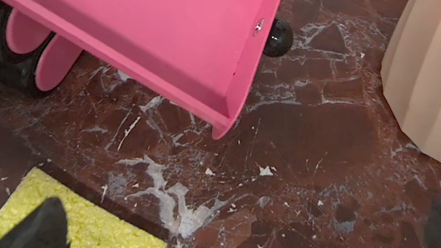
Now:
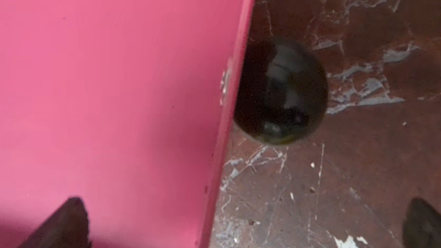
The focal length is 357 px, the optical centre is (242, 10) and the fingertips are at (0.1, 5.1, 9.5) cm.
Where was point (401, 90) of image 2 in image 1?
[301, 99]
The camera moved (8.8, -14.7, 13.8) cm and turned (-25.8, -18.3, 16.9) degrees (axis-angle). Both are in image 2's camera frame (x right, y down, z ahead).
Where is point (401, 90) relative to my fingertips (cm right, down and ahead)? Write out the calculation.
Match in image 1: (301, 99)
Lens distortion: small
Corrected for the turn = (301, 99) rotated by (25.8, 18.3, -16.9) degrees = (432, -106)
Disparity in y = -106 − 90 = -196 px
Pixels from centre = -106 − 10 = -116 px
Depth = (focal length × move down − pixels from centre × move ahead) ÷ disparity = (357 × (-14.7) − (-116) × 13.8) ÷ (-196) = (-5247.9 − (-1600.8)) ÷ (-196) = -3647.1 ÷ (-196) = 18.6 cm
Right of the camera ≈ 8.3 cm
Down from the camera ≈ 3.9 cm
From the fingertips = (right, down, depth) − fingertips = (8.3, 3.9, 18.6) − (0.1, 5.1, 9.5) = (8.2, -1.2, 9.1) cm
Between the fingers? no
